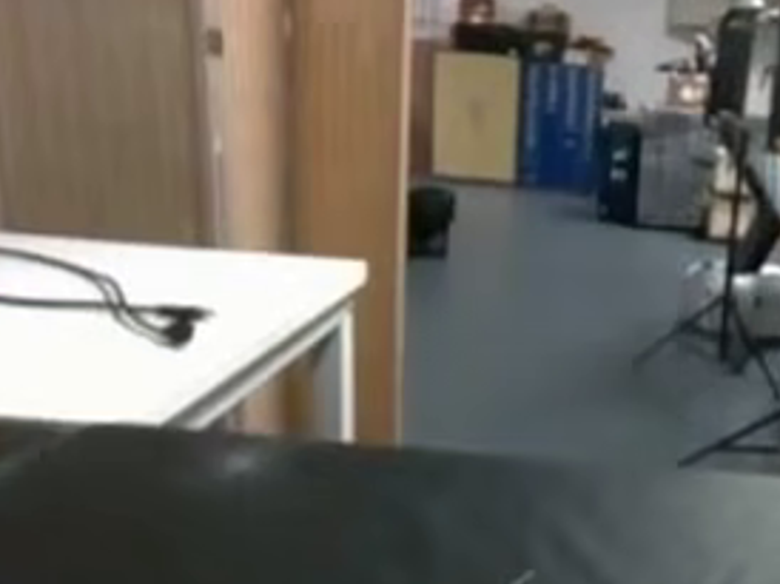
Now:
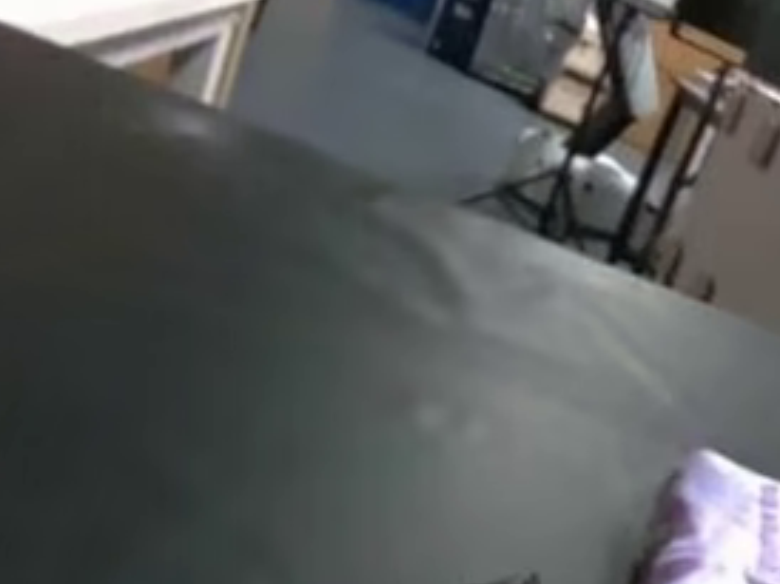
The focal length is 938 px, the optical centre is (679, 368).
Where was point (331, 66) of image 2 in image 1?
[516, 265]
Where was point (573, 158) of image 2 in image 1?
[734, 281]
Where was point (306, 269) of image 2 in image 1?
[294, 574]
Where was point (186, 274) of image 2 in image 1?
out of view
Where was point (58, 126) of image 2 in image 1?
[129, 510]
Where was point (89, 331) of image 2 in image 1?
out of view
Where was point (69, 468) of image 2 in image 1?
out of view
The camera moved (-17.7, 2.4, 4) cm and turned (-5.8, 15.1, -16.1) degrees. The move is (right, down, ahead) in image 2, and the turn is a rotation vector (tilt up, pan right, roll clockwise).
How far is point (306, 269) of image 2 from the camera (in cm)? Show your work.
Match in image 1: (294, 574)
Lens distortion: small
Corrected for the turn = (294, 574) rotated by (5.8, -15.1, 16.1) degrees = (-66, 333)
Disparity in x = -66 - 306 = -372 px
Pixels from centre = -66 - 679 = -745 px
Depth = (focal length × move right - pixels from centre × move ahead) / disparity = (938 × (-17.7) - (-745) × 4) / (-372) = (-16602.6 - (-2980)) / (-372) = -13622.6 / (-372) = 36.6 cm
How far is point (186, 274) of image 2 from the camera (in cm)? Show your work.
Match in image 1: out of view, so can't triangulate
Estimated depth ≈ 31.9 cm
